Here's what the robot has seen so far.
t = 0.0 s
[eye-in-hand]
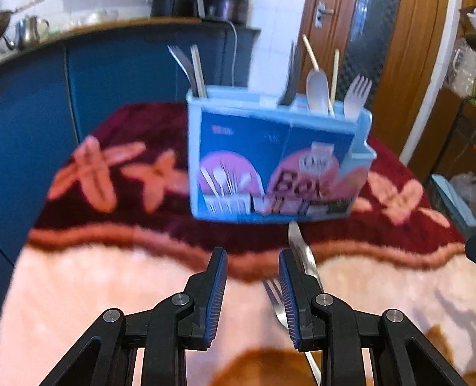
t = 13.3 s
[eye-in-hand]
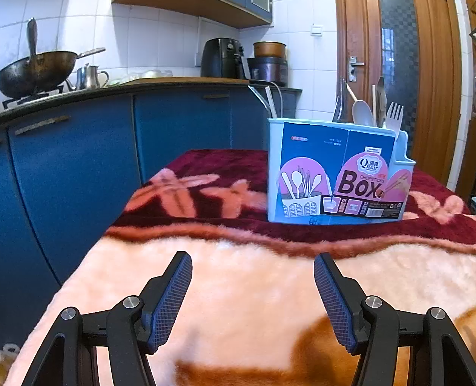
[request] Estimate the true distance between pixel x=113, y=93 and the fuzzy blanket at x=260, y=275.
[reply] roughly 606 millimetres
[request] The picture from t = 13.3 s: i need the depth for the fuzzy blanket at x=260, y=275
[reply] roughly 183 millimetres
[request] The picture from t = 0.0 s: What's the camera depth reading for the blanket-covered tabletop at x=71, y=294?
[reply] roughly 146 millimetres
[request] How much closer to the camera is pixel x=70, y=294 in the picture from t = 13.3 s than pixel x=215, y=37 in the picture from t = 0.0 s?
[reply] 788 millimetres
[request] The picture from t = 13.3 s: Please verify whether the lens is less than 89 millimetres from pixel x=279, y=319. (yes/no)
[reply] no
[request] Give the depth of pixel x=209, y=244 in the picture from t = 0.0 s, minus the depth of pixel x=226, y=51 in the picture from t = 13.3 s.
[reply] -905 millimetres
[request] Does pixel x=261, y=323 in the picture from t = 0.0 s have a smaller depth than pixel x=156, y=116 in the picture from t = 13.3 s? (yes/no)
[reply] yes
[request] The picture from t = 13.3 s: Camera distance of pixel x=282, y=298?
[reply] roughly 160 millimetres
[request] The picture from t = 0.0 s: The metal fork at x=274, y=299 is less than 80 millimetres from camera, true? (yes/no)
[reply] no
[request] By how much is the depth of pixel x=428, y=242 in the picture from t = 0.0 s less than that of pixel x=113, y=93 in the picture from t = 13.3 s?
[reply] 311 millimetres
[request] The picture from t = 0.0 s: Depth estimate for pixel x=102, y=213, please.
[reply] roughly 222 millimetres
